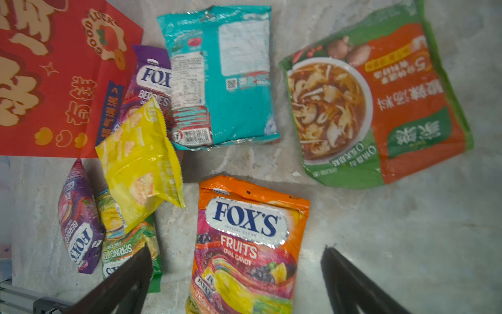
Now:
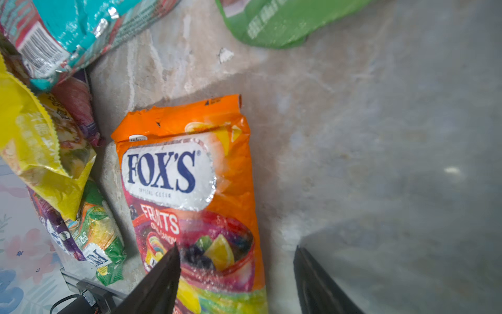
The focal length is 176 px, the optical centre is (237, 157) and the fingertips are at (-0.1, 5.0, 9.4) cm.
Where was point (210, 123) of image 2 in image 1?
[288, 205]
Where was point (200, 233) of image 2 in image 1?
[271, 260]
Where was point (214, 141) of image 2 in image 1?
[290, 215]
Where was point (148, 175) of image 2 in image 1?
[237, 219]
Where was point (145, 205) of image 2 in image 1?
[226, 236]
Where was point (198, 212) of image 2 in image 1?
[273, 248]
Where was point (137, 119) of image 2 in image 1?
[227, 182]
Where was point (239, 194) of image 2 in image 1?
[297, 243]
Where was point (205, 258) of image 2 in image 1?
[269, 275]
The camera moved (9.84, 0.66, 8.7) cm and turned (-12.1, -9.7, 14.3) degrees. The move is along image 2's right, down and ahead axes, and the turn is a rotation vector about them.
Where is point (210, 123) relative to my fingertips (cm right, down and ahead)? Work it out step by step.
Same point in image 1: (288, 205)
Lens distortion: small
Corrected for the turn = (288, 205) rotated by (12.1, 9.7, -14.3) degrees = (326, 151)
Disparity in x = 326 − 210 = 116 px
Pixels from centre = 326 − 237 = 89 px
Depth = (focal length × move right − pixels from centre × move ahead) ÷ disparity = (176 × 9.84 − 89 × 8.7) ÷ 116 = (1731.84 − 774.3) ÷ 116 = 957.54 ÷ 116 = 8.3 cm
Right of the camera = (x − centre x) × depth ÷ focal length = (210 − 237) × 8.3 ÷ 176 = -1.3 cm
Down from the camera = (y − centre y) × depth ÷ focal length = (123 − 157) × 8.3 ÷ 176 = -1.6 cm
From the fingertips = (right, down, depth) − fingertips = (-1.3, -1.6, 8.3) − (-0.1, 5.0, 9.4) = (-1.2, -6.6, -1.1) cm
Would closing now pinch that exact spot? no
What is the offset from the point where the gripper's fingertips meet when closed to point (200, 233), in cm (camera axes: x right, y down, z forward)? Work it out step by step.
Same point in image 1: (271, 260)
Lens distortion: small
Corrected for the turn = (271, 260) rotated by (12.1, 9.7, -14.3) degrees = (318, 205)
Disparity in x = 318 − 200 = 118 px
Pixels from centre = 318 − 237 = 81 px
Depth = (focal length × move right − pixels from centre × move ahead) ÷ disparity = (176 × 9.84 − 81 × 8.7) ÷ 118 = (1731.84 − 704.7) ÷ 118 = 1027.14 ÷ 118 = 8.7 cm
Right of the camera ≈ -1.8 cm
Down from the camera ≈ 3.5 cm
From the fingertips = (right, down, depth) − fingertips = (-1.8, 3.5, 8.7) − (-0.1, 5.0, 9.4) = (-1.7, -1.5, -0.7) cm
Would closing now pinch that exact spot? maybe
